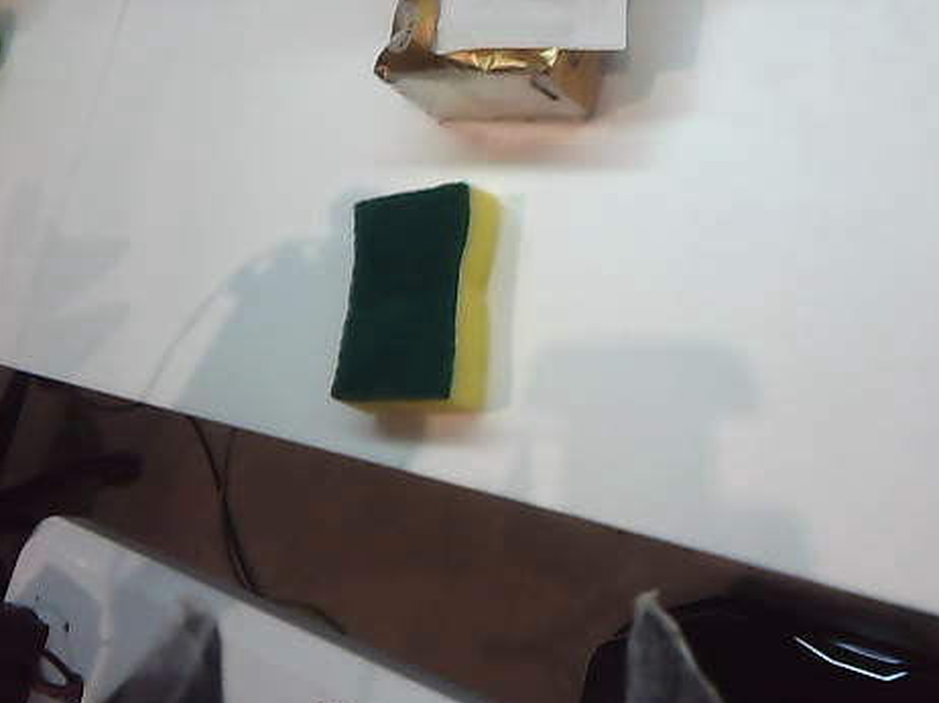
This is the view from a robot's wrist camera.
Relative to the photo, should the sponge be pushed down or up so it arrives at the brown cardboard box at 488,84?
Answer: up
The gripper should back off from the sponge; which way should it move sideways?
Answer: right
